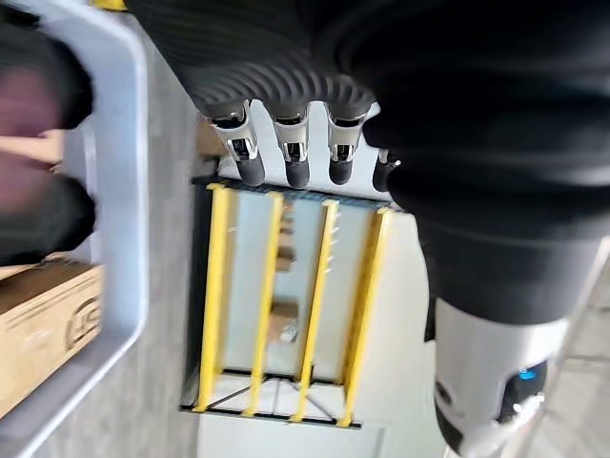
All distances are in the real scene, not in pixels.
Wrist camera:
Pixel (479, 319) and pixel (287, 75) sit about 75mm from each other.
The vector from pixel (198, 98) to pixel (454, 375) has a length of 106mm.
Given pixel (269, 53) and pixel (241, 153), the farther one from the lens is pixel (241, 153).
Weighing pixel (454, 375) against pixel (198, 98) for camera distance, the nearer is pixel (454, 375).
